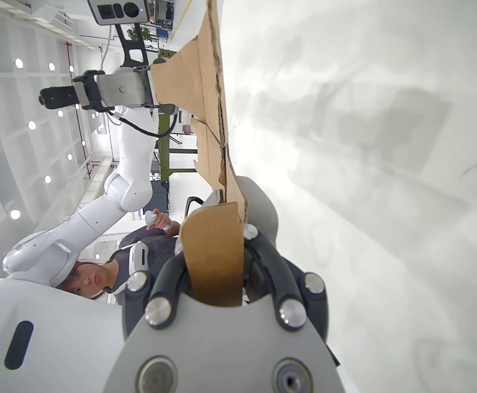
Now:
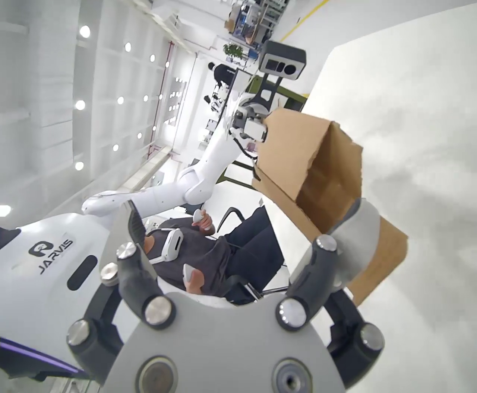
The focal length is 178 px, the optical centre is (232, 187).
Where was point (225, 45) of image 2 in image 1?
[128, 30]
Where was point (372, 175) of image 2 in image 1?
[295, 116]
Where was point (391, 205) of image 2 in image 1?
[320, 140]
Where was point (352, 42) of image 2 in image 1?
out of view
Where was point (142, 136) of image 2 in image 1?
[73, 156]
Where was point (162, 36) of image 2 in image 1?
[55, 39]
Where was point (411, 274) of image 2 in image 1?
[360, 206]
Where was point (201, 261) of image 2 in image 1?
hidden
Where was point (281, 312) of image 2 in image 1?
on the gripper
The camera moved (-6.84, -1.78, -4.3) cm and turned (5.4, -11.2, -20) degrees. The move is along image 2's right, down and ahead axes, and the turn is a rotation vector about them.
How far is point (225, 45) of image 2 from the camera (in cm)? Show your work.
Same point in image 1: (128, 30)
Lens distortion: too large to triangulate
Depth ≈ 560.1 cm
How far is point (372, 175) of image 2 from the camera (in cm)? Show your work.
Same point in image 1: (295, 116)
Lens distortion: too large to triangulate
Depth ≈ 30.8 cm
